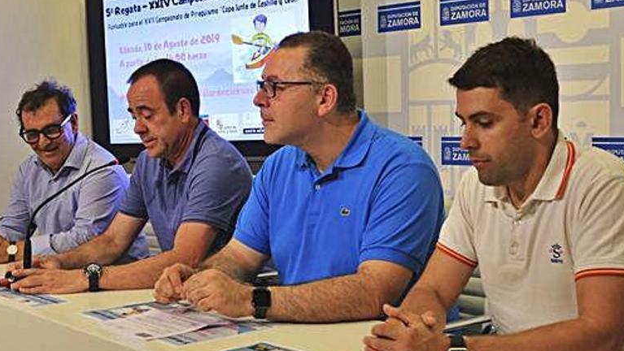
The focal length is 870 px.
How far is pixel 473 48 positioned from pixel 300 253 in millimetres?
1114

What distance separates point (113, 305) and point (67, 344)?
221 millimetres

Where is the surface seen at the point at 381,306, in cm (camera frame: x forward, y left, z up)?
(192, -15, -29)

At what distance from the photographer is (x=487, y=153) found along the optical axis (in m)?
1.69

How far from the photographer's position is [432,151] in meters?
3.13

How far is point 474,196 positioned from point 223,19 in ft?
7.08

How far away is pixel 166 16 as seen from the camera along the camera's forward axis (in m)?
4.03

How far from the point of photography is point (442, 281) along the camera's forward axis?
6.12 ft

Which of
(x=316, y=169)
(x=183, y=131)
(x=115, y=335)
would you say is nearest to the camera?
(x=115, y=335)

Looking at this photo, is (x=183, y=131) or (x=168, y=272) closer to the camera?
(x=168, y=272)

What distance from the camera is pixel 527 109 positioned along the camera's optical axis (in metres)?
1.68

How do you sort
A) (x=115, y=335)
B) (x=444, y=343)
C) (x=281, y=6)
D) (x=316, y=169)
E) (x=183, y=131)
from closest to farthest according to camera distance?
(x=444, y=343)
(x=115, y=335)
(x=316, y=169)
(x=183, y=131)
(x=281, y=6)

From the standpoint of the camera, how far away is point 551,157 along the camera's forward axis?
1709 millimetres

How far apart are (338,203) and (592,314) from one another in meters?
0.82

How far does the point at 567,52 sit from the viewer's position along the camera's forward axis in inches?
105

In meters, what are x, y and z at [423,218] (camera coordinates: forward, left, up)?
(2.05, -0.26, -0.10)

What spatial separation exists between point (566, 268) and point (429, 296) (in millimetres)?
300

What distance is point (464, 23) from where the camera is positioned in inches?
116

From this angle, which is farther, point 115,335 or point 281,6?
point 281,6

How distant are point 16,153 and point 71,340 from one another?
111 inches

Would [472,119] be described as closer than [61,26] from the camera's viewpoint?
Yes

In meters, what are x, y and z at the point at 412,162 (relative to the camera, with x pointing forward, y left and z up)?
(2.11, -0.25, 0.03)

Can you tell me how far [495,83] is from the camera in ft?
5.51
